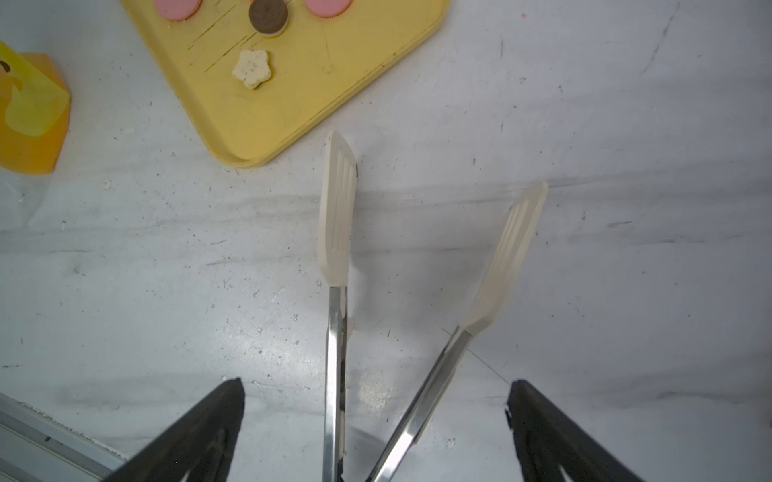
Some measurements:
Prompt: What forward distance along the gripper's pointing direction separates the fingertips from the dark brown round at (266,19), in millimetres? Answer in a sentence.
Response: It's 210mm.

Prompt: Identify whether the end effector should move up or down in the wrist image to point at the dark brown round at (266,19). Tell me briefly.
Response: Up, in its own frame.

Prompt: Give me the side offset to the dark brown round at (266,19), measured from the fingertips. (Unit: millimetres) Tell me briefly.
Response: Just about 91mm left.

